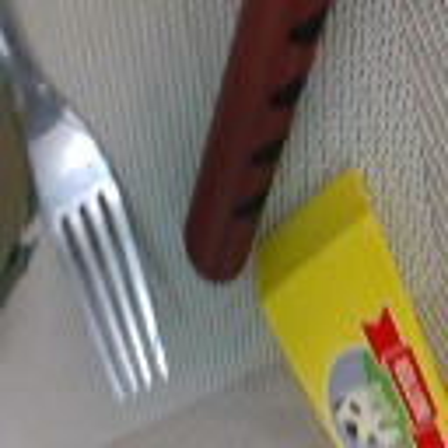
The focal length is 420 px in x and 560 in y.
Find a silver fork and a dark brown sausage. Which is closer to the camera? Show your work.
Silver fork: pixel (82, 204), depth ≈ 13.0 cm
Dark brown sausage: pixel (274, 50), depth ≈ 9.3 cm
Compare the depths: 9.3 < 13.0
Closer to the camera: dark brown sausage
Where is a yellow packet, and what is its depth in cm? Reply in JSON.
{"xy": [334, 302], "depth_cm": 11.9}
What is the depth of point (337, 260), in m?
0.114
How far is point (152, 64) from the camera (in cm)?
11.6
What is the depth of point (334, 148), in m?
0.121
